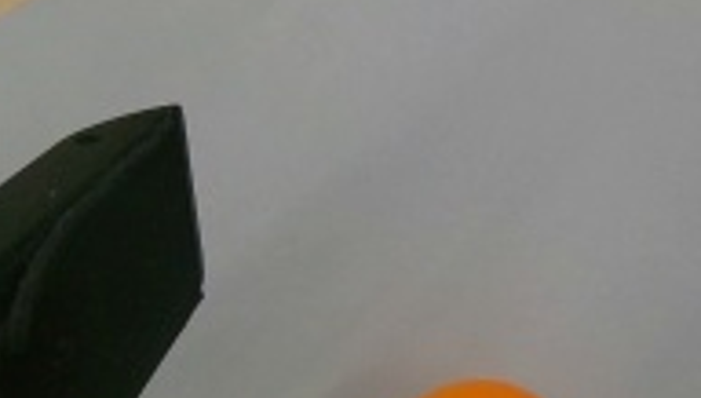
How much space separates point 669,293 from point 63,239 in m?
0.16

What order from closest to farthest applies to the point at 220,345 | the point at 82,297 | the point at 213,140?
the point at 82,297 → the point at 220,345 → the point at 213,140

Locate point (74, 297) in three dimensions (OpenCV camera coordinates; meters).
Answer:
(-0.024, 0.009, 0.077)

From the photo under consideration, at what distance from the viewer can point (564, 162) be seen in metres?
0.21

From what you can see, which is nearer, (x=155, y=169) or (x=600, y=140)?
(x=155, y=169)

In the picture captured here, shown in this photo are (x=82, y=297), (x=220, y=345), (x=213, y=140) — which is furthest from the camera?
(x=213, y=140)

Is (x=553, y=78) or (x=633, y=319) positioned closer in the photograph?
(x=633, y=319)

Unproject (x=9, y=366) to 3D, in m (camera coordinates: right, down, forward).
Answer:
(-0.026, 0.013, 0.069)

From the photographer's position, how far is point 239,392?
0.599 feet

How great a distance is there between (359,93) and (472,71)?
0.03 meters

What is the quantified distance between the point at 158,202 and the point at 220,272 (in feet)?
0.34

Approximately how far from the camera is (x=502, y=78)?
0.22 metres

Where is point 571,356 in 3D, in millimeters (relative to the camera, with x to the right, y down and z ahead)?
(52, 37, 185)

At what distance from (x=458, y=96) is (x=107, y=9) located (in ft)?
0.32

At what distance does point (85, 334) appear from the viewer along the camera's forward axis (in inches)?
3.10

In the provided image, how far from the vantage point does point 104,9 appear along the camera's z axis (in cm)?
22.5

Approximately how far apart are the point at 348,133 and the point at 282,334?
5.4cm

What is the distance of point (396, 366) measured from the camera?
0.605ft

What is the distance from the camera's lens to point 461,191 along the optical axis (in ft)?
0.67

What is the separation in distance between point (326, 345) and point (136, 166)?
10.8 cm

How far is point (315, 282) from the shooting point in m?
0.19

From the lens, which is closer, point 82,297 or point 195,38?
point 82,297

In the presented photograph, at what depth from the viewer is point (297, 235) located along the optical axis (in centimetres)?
19.8
